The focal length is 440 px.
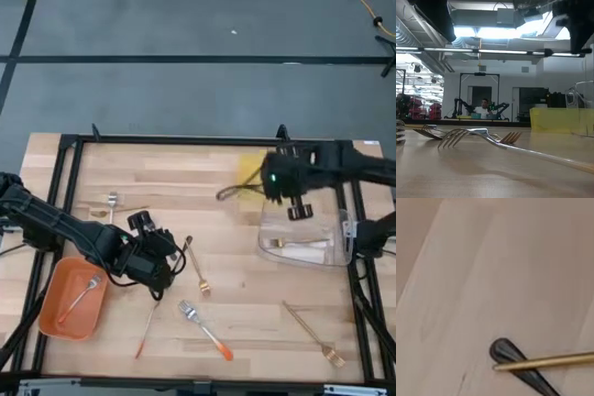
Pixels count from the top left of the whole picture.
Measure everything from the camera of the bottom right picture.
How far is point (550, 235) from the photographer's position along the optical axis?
328 mm

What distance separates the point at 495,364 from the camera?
300mm

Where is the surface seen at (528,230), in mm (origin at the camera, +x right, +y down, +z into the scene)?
(25, -48, 334)

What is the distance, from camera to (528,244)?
33.0cm

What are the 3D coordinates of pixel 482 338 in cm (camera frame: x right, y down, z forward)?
(-0.9, 3.0, 31.0)

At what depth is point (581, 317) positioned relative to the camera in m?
0.297

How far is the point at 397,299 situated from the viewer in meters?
0.342

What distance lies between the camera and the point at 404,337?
1.075ft

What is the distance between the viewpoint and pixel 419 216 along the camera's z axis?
36.7 cm

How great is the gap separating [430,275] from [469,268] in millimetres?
32

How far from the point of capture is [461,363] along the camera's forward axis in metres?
0.308

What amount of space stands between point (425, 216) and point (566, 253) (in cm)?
12.3

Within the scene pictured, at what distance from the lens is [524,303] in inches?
12.28

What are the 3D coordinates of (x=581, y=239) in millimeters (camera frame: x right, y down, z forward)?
(61, -40, 320)
